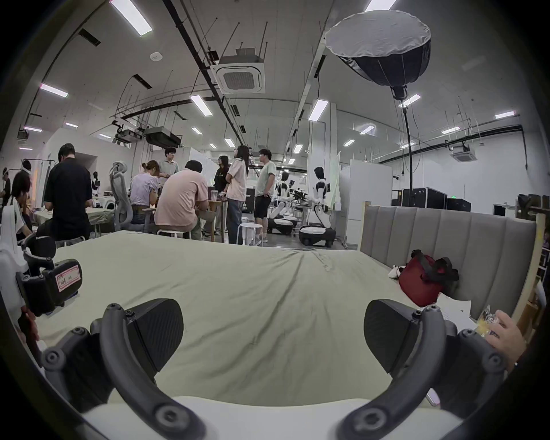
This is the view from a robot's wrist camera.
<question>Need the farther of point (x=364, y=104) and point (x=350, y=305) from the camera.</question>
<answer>point (x=364, y=104)</answer>
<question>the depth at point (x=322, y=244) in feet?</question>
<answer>approx. 9.8ft</answer>
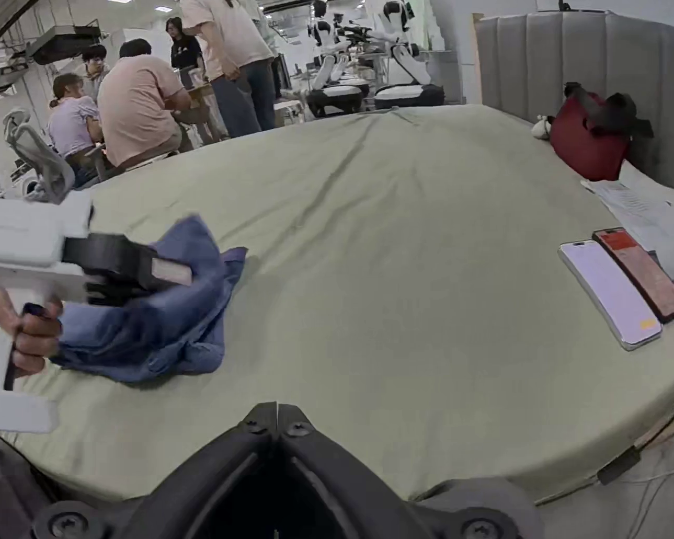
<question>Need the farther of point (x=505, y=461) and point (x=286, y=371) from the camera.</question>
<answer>point (x=286, y=371)</answer>
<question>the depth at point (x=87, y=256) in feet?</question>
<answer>approx. 0.5ft</answer>
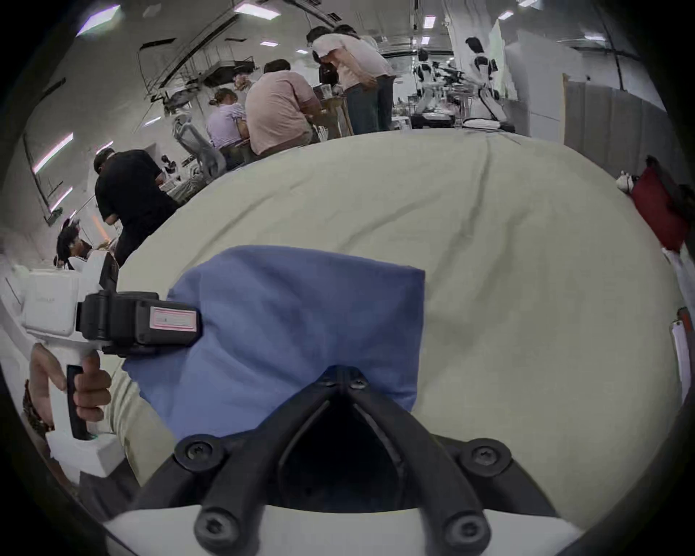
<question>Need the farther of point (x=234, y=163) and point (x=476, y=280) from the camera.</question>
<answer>point (x=234, y=163)</answer>
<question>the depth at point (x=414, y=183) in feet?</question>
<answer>approx. 0.9ft</answer>
